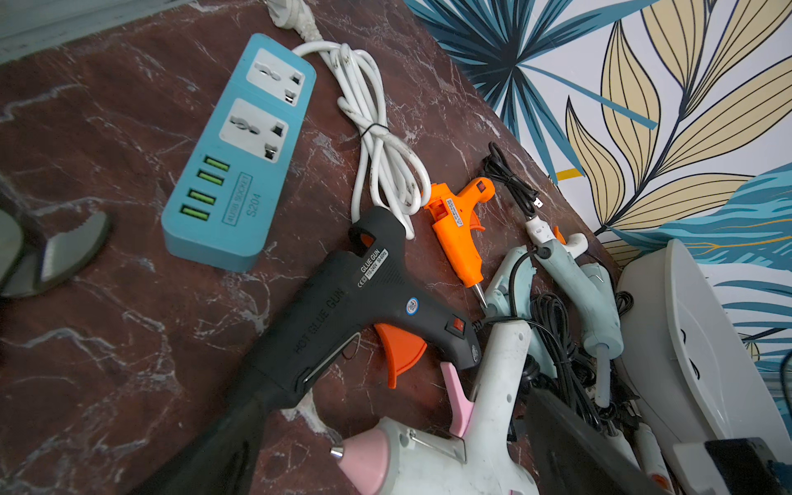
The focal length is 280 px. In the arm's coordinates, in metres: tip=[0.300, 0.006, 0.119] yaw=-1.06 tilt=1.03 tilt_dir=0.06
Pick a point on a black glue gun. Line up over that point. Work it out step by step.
Black glue gun: at (361, 289)
Where the gripper would land: (311, 393)
Error right in the picture ≈ 0.022 m
Error up in the picture ≈ 0.056 m
Picture right, in the arm's axes = (cos(yaw), sin(yaw)) = (cos(-1.06), sin(-1.06)) = (0.489, -0.872)
Picture up, in the arm's axes = (-sin(yaw), cos(yaw)) = (0.872, 0.489)
Move = error right · picture right + error up · picture up = 0.022 · (0.489, -0.872) + 0.056 · (0.872, 0.489) = (0.060, 0.008) m
Target = tip + move = (0.300, 0.006) + (0.060, 0.008) = (0.360, 0.014) m
Distance to move = √(0.060² + 0.008²) = 0.061 m
Lined up to begin with (within 0.02 m)? 0.061 ≥ 0.02, so no
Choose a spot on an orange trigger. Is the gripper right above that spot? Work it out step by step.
Orange trigger: at (405, 347)
Where the gripper would land: (311, 393)
Error right in the picture ≈ 0.071 m
Error up in the picture ≈ 0.026 m
Picture right, in the arm's axes = (cos(yaw), sin(yaw)) = (cos(-1.06), sin(-1.06)) = (0.489, -0.872)
Picture up, in the arm's axes = (-sin(yaw), cos(yaw)) = (0.872, 0.489)
Move = error right · picture right + error up · picture up = 0.071 · (0.489, -0.872) + 0.026 · (0.872, 0.489) = (0.057, -0.049) m
Target = tip + move = (0.300, 0.006) + (0.057, -0.049) = (0.357, -0.043) m
Distance to move = √(0.057² + (-0.049)²) = 0.075 m
Lined up (within 0.02 m)? 0.075 ≥ 0.02, so no
